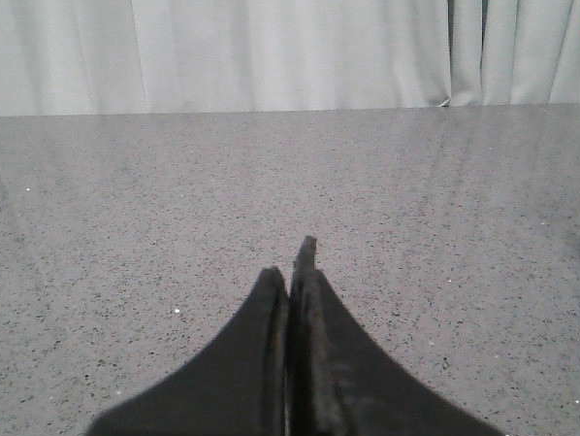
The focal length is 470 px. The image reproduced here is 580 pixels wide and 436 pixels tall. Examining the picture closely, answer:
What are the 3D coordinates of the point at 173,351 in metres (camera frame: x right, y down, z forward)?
(-0.083, 0.094, 0.347)

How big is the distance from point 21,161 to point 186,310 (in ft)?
1.37

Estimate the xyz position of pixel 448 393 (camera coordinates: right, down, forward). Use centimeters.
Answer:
(10.2, 11.2, 31.2)

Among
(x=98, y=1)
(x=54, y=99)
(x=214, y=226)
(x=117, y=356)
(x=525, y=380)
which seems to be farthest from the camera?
(x=54, y=99)

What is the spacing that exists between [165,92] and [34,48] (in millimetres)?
217

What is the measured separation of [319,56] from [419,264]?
1.595 feet

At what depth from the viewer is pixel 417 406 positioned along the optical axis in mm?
66

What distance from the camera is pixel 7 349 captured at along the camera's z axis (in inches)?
13.91

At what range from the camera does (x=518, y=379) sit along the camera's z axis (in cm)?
31.8

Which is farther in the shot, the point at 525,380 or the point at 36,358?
the point at 36,358

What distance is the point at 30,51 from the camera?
78.1cm

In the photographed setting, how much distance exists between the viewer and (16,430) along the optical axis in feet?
0.97

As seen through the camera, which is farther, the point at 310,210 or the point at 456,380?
the point at 310,210

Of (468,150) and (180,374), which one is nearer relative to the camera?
(180,374)

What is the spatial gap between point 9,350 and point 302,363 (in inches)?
13.24

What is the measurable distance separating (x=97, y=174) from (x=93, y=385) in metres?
0.35

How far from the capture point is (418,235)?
471 millimetres

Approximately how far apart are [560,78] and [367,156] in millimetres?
434

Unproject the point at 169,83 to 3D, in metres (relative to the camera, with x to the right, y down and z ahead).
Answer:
(-0.204, -0.228, 0.800)

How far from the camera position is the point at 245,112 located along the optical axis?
832mm

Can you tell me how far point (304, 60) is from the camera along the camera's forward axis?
799mm

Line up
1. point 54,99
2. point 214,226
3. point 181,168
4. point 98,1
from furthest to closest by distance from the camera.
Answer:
point 54,99 > point 98,1 > point 181,168 > point 214,226

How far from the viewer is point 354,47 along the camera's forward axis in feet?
2.57
